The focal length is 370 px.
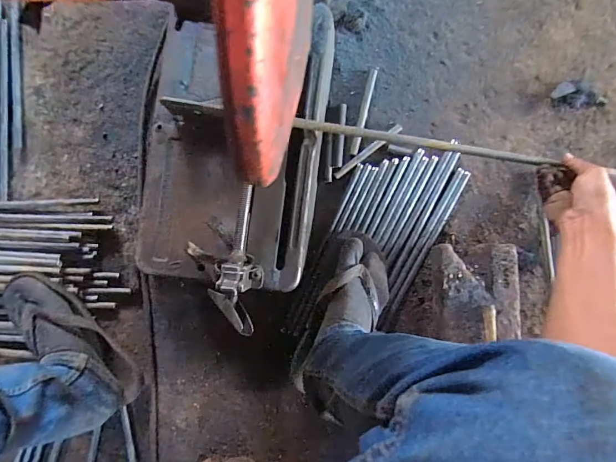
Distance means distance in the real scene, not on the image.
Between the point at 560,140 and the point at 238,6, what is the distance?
0.673 m

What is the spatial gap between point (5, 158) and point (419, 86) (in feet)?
2.367

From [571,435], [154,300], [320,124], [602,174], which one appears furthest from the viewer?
[154,300]

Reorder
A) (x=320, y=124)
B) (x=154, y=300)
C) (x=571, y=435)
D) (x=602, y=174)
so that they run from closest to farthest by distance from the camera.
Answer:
(x=571, y=435), (x=602, y=174), (x=320, y=124), (x=154, y=300)

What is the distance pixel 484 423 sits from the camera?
0.144 m

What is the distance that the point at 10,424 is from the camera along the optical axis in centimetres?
44.9

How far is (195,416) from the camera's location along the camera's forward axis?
2.068 feet

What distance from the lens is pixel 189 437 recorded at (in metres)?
0.627

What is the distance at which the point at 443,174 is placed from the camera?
2.068ft

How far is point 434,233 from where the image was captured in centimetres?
62.8

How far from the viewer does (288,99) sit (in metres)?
0.239

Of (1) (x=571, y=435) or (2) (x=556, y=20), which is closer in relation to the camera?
(1) (x=571, y=435)

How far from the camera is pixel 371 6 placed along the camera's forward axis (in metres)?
0.644

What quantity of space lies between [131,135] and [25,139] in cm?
18.7

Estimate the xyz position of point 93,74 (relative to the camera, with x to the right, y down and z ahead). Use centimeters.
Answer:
(-37.1, -27.0, 64.8)

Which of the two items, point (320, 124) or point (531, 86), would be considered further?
point (531, 86)

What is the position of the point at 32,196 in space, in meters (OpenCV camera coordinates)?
(-0.471, -0.059, 0.640)

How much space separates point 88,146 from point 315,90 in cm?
40.2

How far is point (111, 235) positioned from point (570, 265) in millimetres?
667

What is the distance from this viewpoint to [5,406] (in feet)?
1.463

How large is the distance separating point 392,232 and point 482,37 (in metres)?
0.374

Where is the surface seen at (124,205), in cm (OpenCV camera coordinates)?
(-31.4, -4.4, 64.1)
